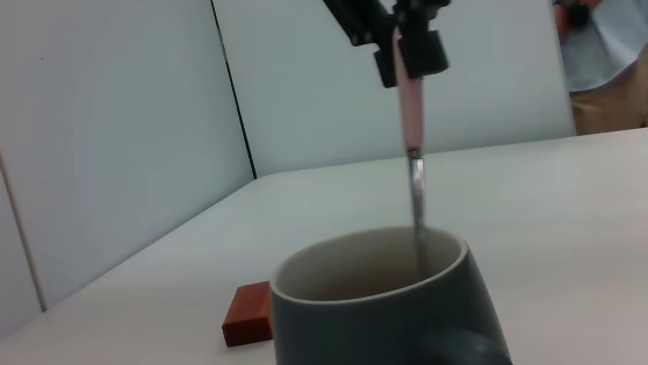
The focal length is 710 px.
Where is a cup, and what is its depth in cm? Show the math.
Position in the image: (369, 340)
Edges: (272, 311), (495, 311)
Size in pixels = 495 - 272 = 223 px
Actual size ≈ 8.2 cm
Depth = focal length * actual size / size in pixels = 710 * 8.2 / 223 = 26.1 cm
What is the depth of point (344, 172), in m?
0.852
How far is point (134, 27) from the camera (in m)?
0.775
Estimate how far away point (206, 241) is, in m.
0.703
